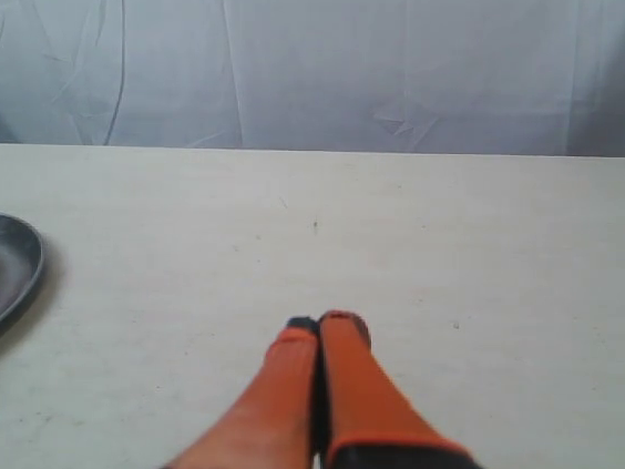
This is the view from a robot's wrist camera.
What's the range from the camera to the plate? Round it. Don't use digits.
Forty-nine centimetres.

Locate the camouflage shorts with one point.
No camouflage shorts in this image.

Tell me the distance from the viewpoint to the point at (52, 235). Round it. Don't use digits.
Fifty-five centimetres.

